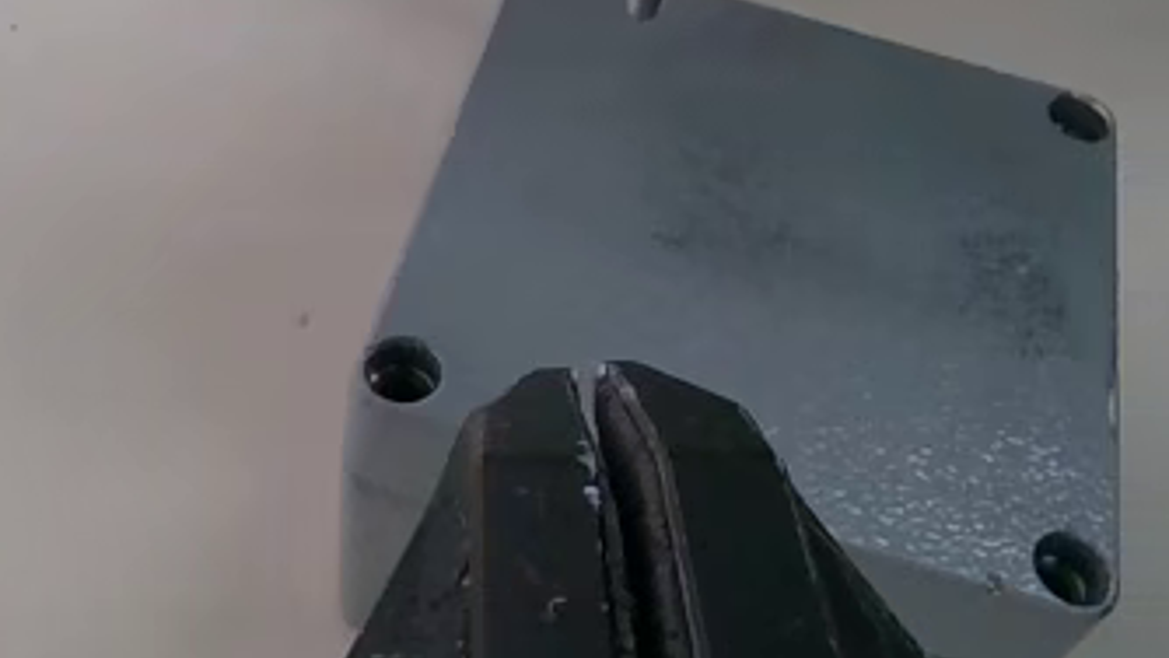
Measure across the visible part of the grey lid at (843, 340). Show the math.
Physical size: about 7.6 cm
Endpoints: (390, 280), (1119, 378)
Apparent size = sqrt((1119 - 390)^2 + (378 - 280)^2) = 736 px
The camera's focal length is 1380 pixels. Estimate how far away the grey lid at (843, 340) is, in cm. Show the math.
Distance = focal length * physical size / apparent size = 1380 * 7.6 / 736 = 14.2 cm
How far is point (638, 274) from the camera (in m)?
0.14
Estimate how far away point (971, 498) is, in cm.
13.0
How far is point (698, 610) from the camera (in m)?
0.07
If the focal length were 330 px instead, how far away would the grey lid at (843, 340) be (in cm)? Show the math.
Distance = focal length * physical size / apparent size = 330 * 7.6 / 736 = 3.4 cm
